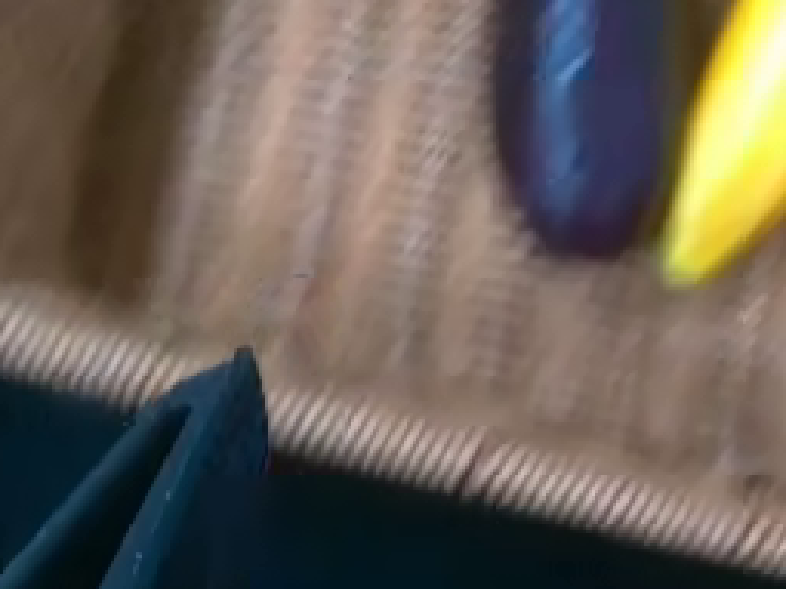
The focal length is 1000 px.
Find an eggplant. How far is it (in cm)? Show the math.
Pixel: (590, 94)
Endpoints: (494, 69), (685, 69)
Span in pixels = 685 - 494 = 191 px
Physical span: about 4.2 cm
Distance from the camera = focal length * physical span / span in pixels = 1000 * 4.2 / 191 = 22.0 cm
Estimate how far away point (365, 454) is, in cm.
20.0
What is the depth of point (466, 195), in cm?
25.2
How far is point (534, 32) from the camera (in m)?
0.21
